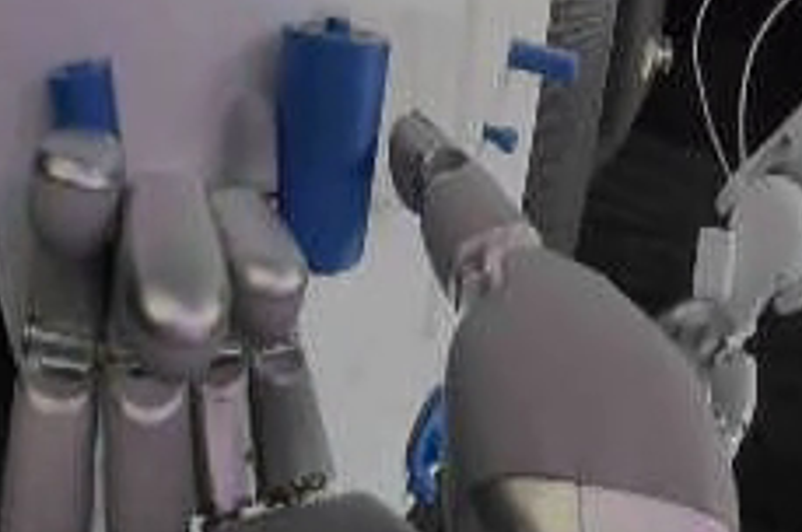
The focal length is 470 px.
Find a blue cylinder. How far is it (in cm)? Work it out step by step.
Location: (330, 103)
Endpoints: (277, 141), (375, 149)
Size in the image = √((375 − 277)² + (149 − 141)²) = 98 px
Actual size ≈ 2.8 cm
Distance = focal length × actual size / size in the image = 470 × 2.8 / 98 = 13.4 cm
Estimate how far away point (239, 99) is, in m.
0.138
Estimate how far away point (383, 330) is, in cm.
24.6
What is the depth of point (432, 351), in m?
0.308
